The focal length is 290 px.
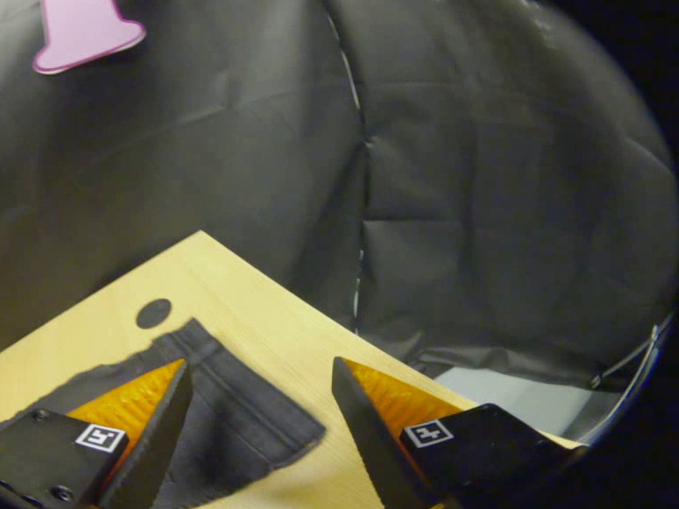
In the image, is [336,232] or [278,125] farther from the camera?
[336,232]

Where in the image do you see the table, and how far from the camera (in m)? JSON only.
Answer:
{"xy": [257, 313], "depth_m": 0.266}

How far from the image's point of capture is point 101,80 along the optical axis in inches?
8.02

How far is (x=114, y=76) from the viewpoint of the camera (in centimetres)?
21.5

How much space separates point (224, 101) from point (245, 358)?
427 millimetres

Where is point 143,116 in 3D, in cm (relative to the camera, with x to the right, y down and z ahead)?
(-26.3, -23.3, 28.5)

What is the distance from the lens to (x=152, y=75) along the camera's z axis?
0.261m

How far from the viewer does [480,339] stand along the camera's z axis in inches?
31.69

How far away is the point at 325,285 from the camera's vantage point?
684mm

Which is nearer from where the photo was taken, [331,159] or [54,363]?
[54,363]

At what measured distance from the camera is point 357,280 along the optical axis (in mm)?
783

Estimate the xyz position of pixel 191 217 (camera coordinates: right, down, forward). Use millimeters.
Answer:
(-245, -72, 421)

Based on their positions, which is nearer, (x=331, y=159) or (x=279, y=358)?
(x=279, y=358)

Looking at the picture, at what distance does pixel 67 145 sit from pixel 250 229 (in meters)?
0.348

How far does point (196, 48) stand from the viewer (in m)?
0.287

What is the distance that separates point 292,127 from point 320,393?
460 millimetres

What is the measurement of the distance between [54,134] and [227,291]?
0.339 meters

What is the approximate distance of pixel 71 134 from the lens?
0.679 feet

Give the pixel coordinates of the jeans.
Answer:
(239, 425)

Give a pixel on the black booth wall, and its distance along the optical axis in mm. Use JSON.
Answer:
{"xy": [441, 217], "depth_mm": 632}
